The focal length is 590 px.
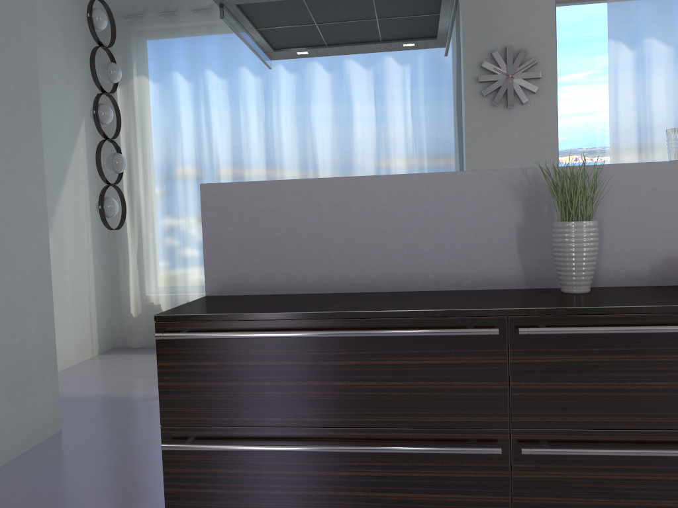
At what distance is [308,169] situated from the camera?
524cm

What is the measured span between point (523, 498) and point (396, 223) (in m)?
1.03

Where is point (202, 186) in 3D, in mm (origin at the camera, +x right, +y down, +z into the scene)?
(-537, -265, 2319)

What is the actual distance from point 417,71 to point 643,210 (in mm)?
3315

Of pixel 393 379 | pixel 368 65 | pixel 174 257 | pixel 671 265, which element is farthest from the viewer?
pixel 174 257

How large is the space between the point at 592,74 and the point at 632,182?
342 cm

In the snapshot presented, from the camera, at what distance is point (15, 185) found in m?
3.03

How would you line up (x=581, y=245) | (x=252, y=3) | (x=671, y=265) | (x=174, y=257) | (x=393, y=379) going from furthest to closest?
(x=174, y=257), (x=252, y=3), (x=671, y=265), (x=581, y=245), (x=393, y=379)

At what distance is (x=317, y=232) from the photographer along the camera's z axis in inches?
89.4

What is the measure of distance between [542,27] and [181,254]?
146 inches

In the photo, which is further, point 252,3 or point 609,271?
point 252,3

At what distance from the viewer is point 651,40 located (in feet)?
15.8

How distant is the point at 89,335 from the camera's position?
5224mm

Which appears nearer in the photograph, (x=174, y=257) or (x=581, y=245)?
(x=581, y=245)

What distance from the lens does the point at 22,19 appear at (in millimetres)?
3131

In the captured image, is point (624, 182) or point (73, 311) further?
point (73, 311)

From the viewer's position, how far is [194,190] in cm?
533

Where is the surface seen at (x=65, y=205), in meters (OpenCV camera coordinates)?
(-2.30, -0.41, 4.93)

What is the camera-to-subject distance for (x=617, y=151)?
492 centimetres

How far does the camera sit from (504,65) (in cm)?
484

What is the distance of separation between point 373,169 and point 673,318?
3634 mm

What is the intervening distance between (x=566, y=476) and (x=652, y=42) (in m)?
4.35

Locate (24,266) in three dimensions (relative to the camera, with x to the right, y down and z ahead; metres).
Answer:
(-1.65, 0.07, 3.09)
